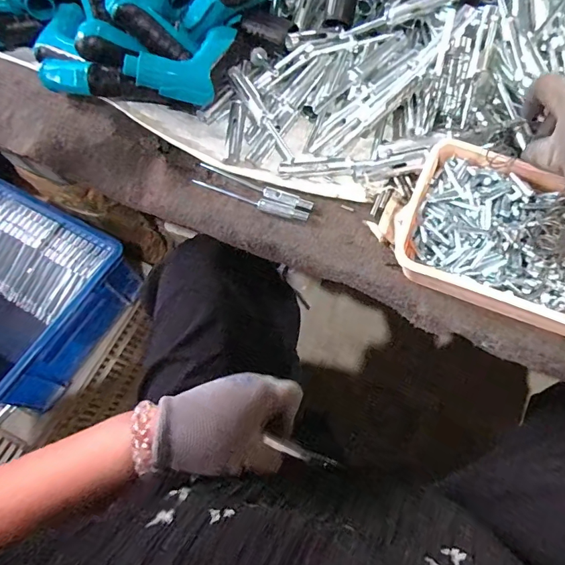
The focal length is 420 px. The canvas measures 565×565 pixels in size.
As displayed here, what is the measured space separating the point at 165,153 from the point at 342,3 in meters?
0.259

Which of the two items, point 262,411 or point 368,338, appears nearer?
point 262,411

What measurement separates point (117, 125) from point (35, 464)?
0.313 meters

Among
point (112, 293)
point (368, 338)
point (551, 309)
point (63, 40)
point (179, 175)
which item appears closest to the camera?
point (551, 309)

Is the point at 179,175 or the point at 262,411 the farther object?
the point at 179,175

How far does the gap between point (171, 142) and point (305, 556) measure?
1.219 ft

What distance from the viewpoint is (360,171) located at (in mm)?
404

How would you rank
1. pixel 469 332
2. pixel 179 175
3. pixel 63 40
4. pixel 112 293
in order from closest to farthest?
pixel 469 332 → pixel 179 175 → pixel 63 40 → pixel 112 293

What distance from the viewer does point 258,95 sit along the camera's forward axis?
1.454 ft

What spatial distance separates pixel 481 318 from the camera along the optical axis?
34.4 centimetres

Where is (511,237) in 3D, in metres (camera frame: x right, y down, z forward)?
(0.192, -0.039, 0.334)

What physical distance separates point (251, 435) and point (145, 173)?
0.902 feet

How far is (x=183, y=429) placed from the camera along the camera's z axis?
349 millimetres

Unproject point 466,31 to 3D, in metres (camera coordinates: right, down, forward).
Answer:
(0.191, -0.261, 0.395)

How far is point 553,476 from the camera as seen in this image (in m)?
0.440

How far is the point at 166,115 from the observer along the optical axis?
0.450m

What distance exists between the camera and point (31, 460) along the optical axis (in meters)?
0.374

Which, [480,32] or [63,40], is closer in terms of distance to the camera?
[480,32]

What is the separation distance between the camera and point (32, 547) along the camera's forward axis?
0.925 ft

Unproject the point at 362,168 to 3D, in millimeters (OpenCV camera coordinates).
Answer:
(80, -115, 404)

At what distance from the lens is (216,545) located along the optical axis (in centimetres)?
26.7

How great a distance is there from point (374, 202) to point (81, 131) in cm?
30.5

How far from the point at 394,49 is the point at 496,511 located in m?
0.499
